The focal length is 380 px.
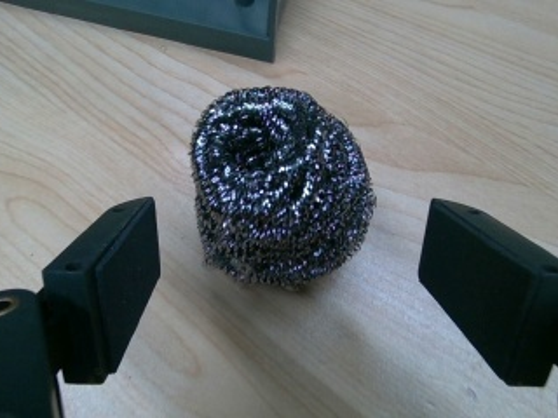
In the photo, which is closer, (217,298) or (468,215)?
(468,215)

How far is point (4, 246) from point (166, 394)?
8.5 centimetres

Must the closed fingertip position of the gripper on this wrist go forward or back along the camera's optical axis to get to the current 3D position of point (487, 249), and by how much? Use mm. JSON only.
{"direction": "back", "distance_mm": 34}

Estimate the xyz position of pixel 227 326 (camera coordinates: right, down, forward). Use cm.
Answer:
(-1.8, 4.1, 13.0)

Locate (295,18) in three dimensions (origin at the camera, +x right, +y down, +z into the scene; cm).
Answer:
(0.9, -10.2, 20.3)

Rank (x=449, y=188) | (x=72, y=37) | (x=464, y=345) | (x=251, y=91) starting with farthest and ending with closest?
(x=72, y=37), (x=449, y=188), (x=464, y=345), (x=251, y=91)

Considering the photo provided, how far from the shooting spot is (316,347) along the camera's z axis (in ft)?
0.42

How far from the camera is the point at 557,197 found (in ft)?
0.52

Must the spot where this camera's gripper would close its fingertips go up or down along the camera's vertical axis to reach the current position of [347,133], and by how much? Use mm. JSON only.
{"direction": "up", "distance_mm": 28}

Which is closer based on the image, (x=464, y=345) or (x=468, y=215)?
(x=468, y=215)

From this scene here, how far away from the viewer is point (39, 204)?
0.15 m

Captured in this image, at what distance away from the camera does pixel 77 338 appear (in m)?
0.07

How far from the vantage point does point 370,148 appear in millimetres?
166

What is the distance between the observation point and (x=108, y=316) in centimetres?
6.7

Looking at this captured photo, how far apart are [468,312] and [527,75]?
0.16 meters

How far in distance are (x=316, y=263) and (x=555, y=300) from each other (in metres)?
0.06

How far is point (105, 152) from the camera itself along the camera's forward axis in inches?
6.29

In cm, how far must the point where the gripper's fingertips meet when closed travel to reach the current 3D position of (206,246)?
2.6

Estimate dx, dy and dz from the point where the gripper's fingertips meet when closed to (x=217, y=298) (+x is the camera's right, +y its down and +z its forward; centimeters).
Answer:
(-2.5, 2.6, 2.2)

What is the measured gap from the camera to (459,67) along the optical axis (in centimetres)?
19.0

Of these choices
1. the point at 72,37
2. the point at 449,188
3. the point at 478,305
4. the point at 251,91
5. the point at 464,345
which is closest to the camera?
the point at 478,305

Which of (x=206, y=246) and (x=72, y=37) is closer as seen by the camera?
(x=206, y=246)

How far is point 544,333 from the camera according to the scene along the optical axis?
70 mm

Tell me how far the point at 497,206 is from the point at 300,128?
0.10 meters

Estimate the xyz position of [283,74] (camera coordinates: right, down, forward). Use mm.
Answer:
(2, -65, 183)

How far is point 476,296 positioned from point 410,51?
0.495ft

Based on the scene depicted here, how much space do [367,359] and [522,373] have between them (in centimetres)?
6.1
